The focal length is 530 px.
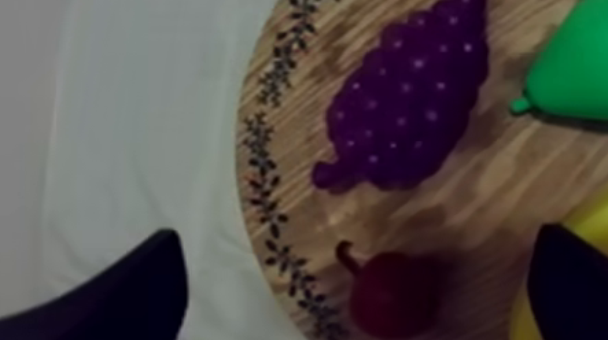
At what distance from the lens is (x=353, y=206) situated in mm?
329

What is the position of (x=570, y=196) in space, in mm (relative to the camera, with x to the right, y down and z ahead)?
(147, 16, 269)

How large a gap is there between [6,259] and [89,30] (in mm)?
242

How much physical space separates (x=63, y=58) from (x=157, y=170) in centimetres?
17.1

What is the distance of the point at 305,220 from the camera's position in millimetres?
341

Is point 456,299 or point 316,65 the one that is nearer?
point 456,299

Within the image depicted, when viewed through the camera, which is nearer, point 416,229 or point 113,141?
point 416,229

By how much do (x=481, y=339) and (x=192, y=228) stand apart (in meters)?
0.221

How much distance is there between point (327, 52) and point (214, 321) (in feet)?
0.700

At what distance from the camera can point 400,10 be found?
312 mm

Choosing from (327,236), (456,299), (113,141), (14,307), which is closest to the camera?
(456,299)

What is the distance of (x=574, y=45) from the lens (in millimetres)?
219

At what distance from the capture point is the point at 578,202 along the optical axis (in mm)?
267

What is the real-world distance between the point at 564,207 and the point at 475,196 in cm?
5.3

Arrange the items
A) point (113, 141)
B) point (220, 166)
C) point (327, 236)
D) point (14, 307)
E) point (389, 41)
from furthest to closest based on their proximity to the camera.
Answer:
point (14, 307), point (113, 141), point (220, 166), point (327, 236), point (389, 41)

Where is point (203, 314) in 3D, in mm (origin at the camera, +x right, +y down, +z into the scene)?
(-77, 111, 392)

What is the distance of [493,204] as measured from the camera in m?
0.290

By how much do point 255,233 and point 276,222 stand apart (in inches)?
0.71

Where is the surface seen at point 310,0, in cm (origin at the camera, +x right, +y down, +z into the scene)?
(0.4, -11.0, 33.3)

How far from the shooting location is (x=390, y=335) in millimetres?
284

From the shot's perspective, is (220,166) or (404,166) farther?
(220,166)

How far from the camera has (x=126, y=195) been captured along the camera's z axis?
1.406 feet

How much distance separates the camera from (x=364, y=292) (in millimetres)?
280
